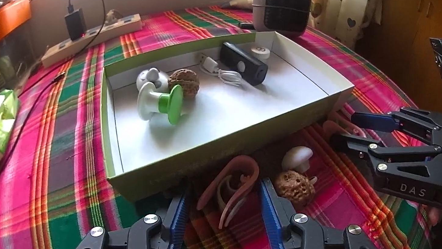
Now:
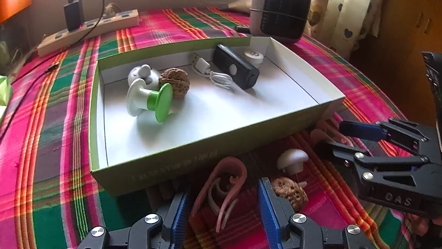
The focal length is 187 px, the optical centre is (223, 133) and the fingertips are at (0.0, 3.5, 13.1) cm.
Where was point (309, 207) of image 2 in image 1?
[327, 198]
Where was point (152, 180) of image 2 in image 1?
[169, 182]
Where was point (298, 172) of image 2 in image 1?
[306, 169]
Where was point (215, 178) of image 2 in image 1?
[223, 177]
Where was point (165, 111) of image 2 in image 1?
[177, 112]
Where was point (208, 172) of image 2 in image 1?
[217, 172]
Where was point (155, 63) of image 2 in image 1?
[162, 65]
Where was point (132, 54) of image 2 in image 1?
[139, 59]
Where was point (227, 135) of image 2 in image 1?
[242, 132]
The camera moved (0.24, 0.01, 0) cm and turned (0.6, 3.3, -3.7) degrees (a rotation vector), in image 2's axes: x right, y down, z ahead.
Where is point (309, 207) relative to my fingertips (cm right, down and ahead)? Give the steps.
Same point in image 1: (327, 198)
Lens distortion: too large to triangulate
Depth by eye ≈ 12.7 cm
Right of the camera ≈ 6.7 cm
Down from the camera ≈ 5.8 cm
Offset = (right, down, depth) - fingertips = (6.7, 5.8, 12.7) - (0.0, 3.5, 13.1) = (6.7, 2.3, -0.4) cm
Is that point where the fingertips would close? no
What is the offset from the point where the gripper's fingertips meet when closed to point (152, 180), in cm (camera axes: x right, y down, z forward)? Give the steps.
Same point in image 1: (169, 182)
Lens distortion: small
With the camera's turn undone = (169, 182) rotated by (-0.6, -3.3, 3.7) degrees = (154, 181)
Shift in x = 154 - 152 = 2 px, too small to triangulate
Depth by eye ≈ 11.3 cm
Right of the camera ≈ -4.6 cm
Down from the camera ≈ 3.0 cm
Offset = (right, down, depth) - fingertips = (-4.6, 3.0, 11.3) - (0.0, 3.5, 13.1) = (-4.6, -0.5, -1.8) cm
Is that point where the fingertips would close? maybe
